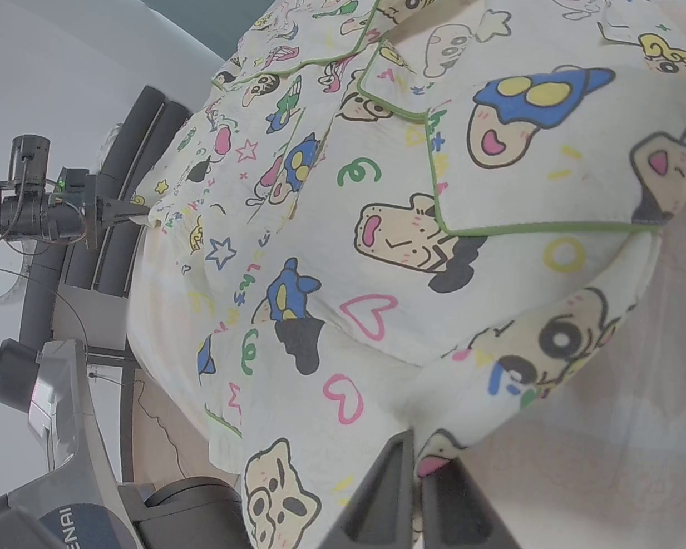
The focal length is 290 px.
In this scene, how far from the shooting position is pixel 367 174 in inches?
5.13

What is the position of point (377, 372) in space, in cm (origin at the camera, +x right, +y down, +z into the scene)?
(1.1, 3.3, 9.3)

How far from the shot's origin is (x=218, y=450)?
6.38 inches

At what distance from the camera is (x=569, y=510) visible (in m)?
0.057

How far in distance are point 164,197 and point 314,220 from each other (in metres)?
0.354

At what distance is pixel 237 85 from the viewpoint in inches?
12.22

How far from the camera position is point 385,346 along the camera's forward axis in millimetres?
104

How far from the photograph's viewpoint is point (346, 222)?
130mm

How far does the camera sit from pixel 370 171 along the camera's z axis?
0.130 m

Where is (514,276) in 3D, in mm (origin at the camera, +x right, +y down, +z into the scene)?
(54, 0, 81)

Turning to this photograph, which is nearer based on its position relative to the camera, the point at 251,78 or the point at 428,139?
the point at 428,139

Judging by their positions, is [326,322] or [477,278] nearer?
[477,278]

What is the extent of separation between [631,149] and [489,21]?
0.335 feet

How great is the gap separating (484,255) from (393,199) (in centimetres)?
4.7

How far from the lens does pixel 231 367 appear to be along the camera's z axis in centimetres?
15.2

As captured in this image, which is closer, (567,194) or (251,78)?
(567,194)

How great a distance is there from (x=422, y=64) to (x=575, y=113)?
0.387 ft

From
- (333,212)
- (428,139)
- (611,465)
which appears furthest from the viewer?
(333,212)

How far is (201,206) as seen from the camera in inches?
10.15

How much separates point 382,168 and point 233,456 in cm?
17.9

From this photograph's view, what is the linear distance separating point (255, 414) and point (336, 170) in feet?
0.404

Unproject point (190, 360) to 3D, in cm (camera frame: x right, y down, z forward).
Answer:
(-12.1, 6.4, 21.4)

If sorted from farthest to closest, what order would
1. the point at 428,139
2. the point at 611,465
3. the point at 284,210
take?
the point at 284,210 > the point at 428,139 > the point at 611,465
